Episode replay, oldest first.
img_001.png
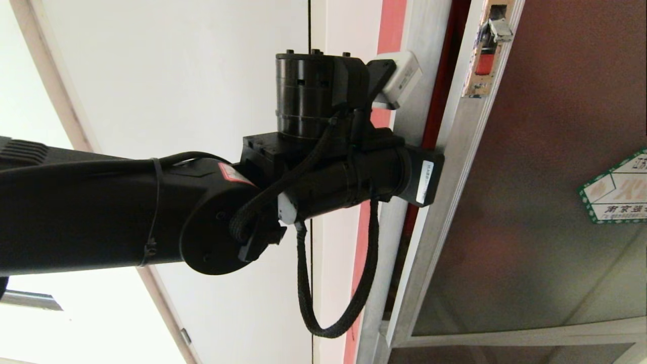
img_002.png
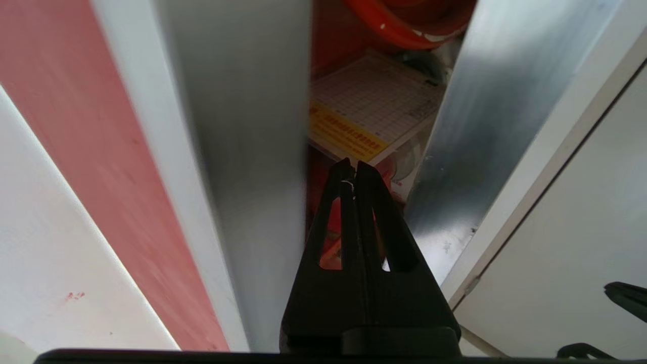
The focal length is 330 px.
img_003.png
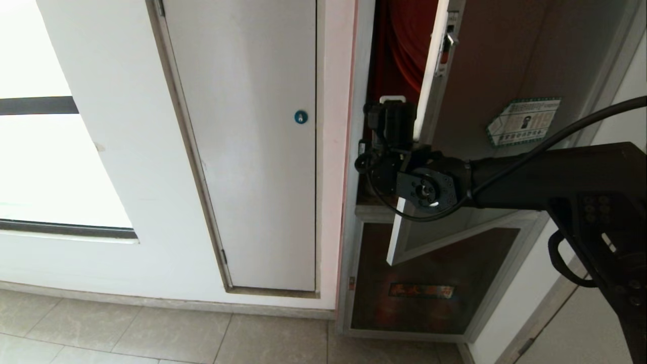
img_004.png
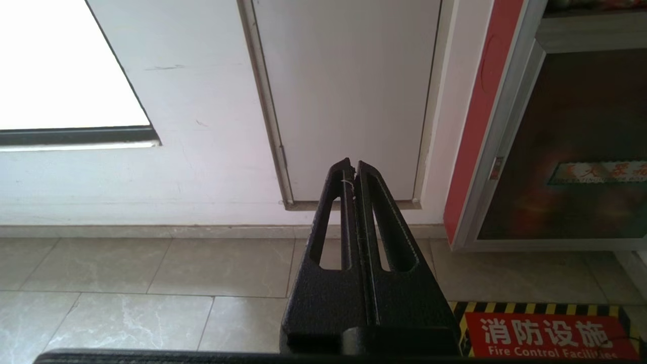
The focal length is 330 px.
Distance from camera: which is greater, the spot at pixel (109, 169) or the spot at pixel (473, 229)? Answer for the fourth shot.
The spot at pixel (109, 169).
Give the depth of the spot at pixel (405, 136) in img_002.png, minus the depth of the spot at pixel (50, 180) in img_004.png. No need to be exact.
-1063 millimetres.
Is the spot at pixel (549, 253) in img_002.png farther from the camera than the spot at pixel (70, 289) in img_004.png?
No.
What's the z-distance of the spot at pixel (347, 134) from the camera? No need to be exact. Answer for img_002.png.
Around 321 millimetres.
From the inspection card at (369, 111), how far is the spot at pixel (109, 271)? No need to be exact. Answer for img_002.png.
Around 306 millimetres.
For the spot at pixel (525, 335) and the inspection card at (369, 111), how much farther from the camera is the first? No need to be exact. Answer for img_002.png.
Around 660 millimetres.
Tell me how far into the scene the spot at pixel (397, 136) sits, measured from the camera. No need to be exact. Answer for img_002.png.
Around 325 millimetres.
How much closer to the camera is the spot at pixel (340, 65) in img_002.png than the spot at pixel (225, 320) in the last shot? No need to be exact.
851 millimetres.
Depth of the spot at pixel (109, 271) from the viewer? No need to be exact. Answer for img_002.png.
Around 317 millimetres.
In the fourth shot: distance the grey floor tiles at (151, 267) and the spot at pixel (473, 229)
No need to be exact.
Around 1347 millimetres.
